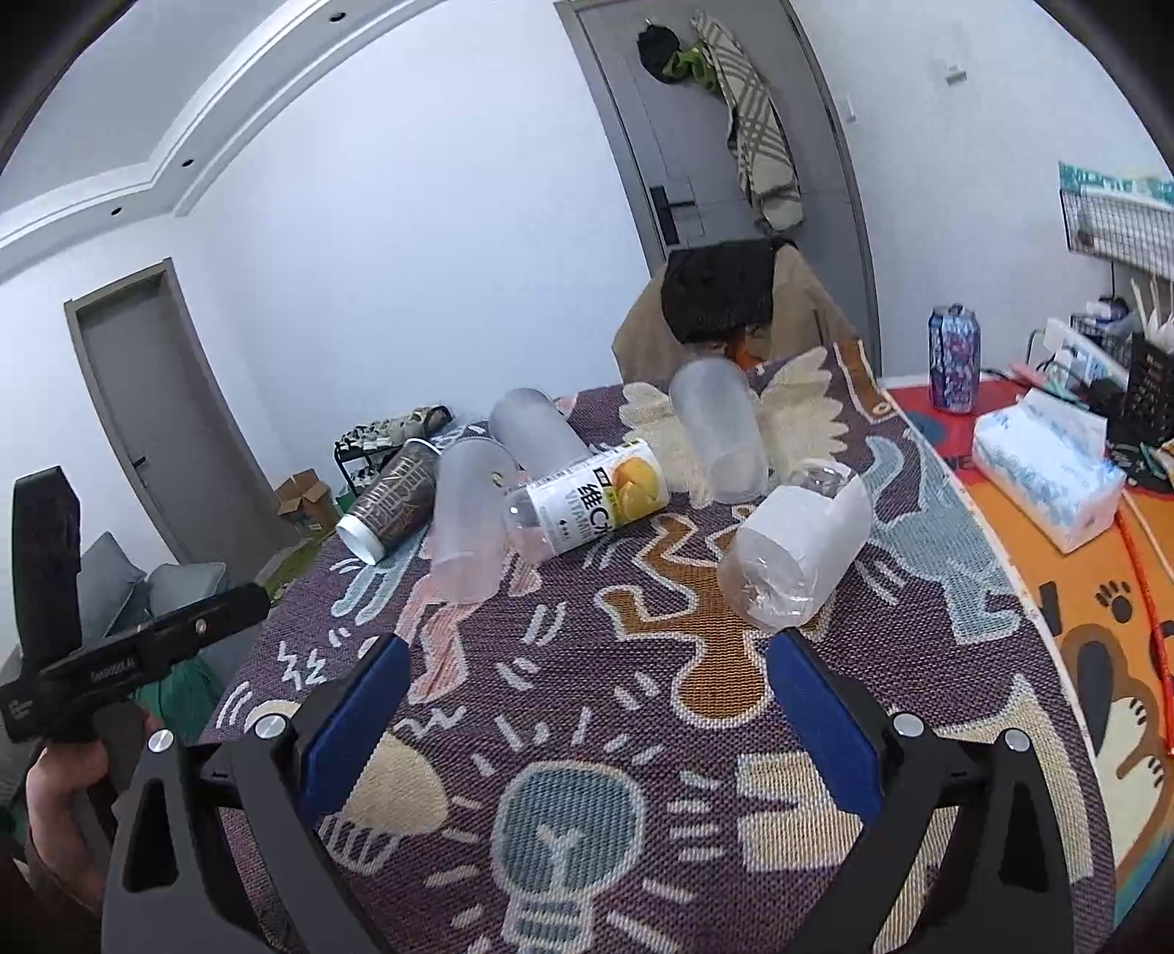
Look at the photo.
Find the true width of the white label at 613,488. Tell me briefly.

About 5.9cm.

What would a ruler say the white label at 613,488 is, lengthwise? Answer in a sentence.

I'd guess 10.4cm.

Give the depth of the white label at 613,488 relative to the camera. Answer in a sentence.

The depth is 35.0cm.

